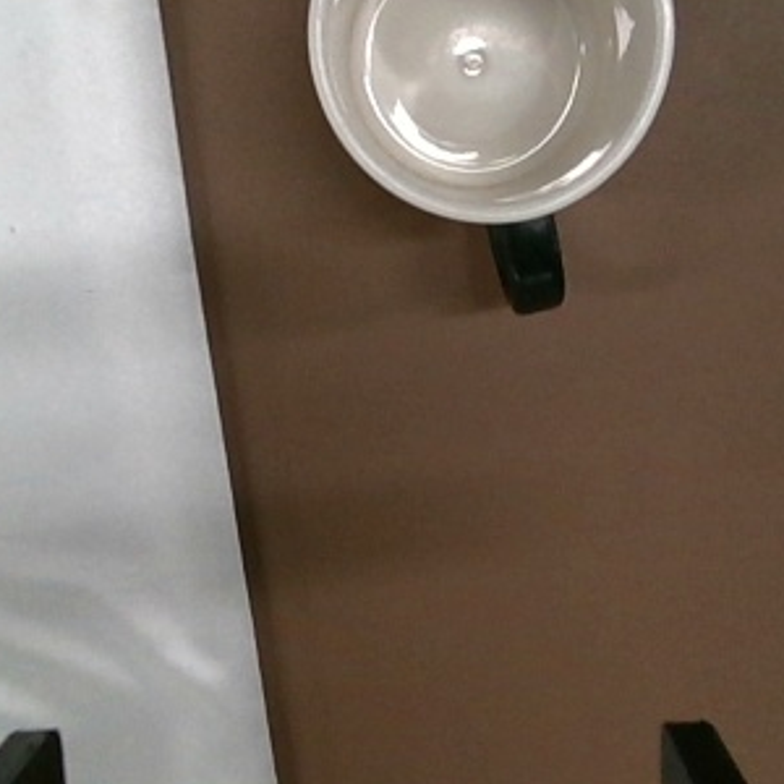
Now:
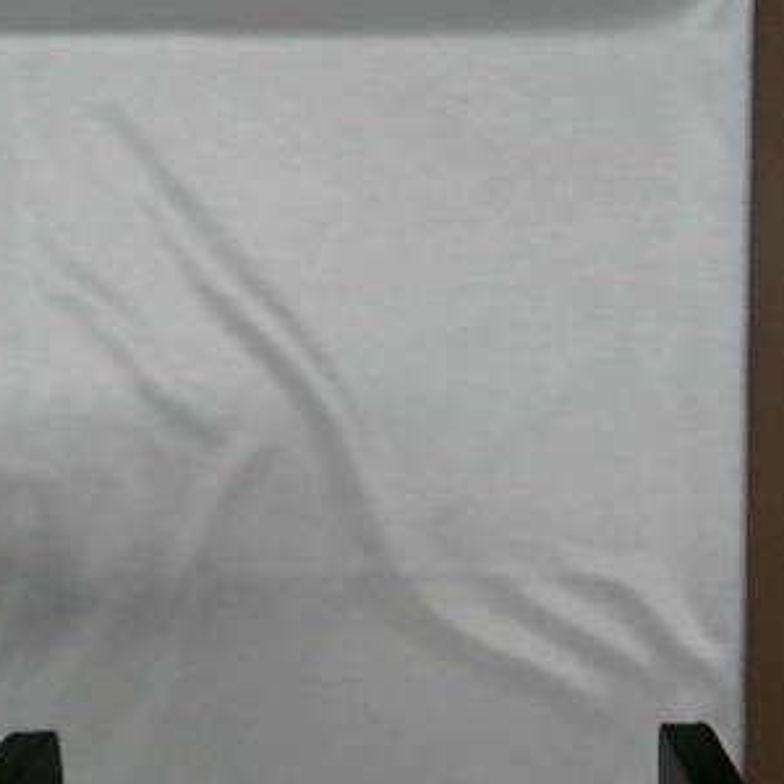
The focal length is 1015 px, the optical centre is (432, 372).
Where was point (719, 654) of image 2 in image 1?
[227, 670]
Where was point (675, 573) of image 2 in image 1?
[148, 567]
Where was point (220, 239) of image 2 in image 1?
out of view
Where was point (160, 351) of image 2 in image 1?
out of view
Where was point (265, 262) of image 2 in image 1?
out of view
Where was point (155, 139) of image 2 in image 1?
out of view
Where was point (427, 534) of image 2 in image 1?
out of view
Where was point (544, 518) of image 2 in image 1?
out of view
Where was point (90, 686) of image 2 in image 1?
out of view
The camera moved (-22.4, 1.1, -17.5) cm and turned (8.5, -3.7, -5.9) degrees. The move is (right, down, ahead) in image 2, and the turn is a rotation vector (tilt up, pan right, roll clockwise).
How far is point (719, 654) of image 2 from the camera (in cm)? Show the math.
Same point in image 1: (227, 670)
Lens distortion: small
Without the rotation = (227, 670) rotated by (-8.5, 3.7, 5.9) degrees = (246, 816)
Parallax in x = 246 - 719 = -473 px
Pixels from centre = 246 - 432 = -186 px
Depth = (focal length * move right - pixels from centre * move ahead) / parallax = (1015 * (-22.4) - (-186) * (-17.5)) / (-473) = (-22736 - 3255) / (-473) = -25991 / (-473) = 54.9 cm
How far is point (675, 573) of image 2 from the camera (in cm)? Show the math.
Same point in image 1: (148, 567)
Lens distortion: small
Without the rotation = (148, 567) rotated by (-8.5, 3.7, 5.9) degrees = (181, 696)
Parallax in x = 181 - 675 = -494 px
Pixels from centre = 181 - 432 = -251 px
Depth = (focal length * move right - pixels from centre * move ahead) / parallax = (1015 * (-22.4) - (-251) * (-17.5)) / (-494) = (-22736 - 4392.5) / (-494) = -27128.5 / (-494) = 54.9 cm
